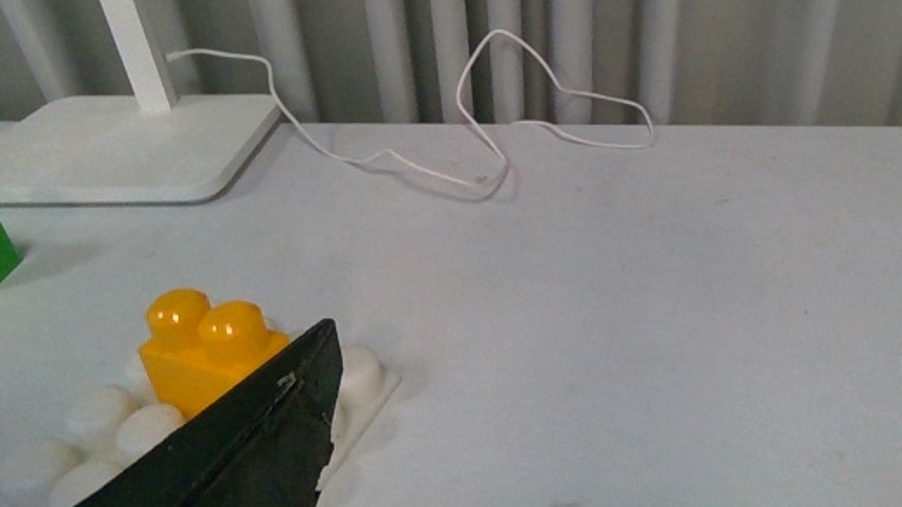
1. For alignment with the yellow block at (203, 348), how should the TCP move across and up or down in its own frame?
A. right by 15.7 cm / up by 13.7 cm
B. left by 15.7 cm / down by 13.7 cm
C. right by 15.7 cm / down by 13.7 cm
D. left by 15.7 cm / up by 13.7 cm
B. left by 15.7 cm / down by 13.7 cm
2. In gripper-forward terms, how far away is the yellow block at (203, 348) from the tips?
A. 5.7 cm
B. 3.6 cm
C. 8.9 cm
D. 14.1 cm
D. 14.1 cm
